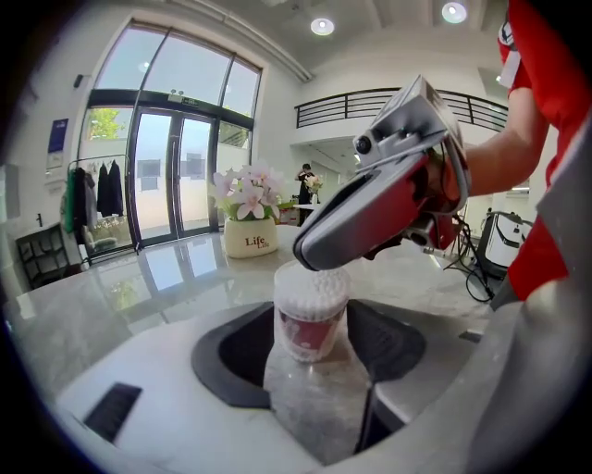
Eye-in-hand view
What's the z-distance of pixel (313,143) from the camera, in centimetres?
361.9 centimetres
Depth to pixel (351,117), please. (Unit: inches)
109.8 inches
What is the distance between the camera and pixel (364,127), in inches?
102.5 inches
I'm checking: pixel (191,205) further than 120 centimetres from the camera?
Yes
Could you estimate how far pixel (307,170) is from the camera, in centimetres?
367.2 centimetres
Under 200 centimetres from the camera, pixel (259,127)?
No
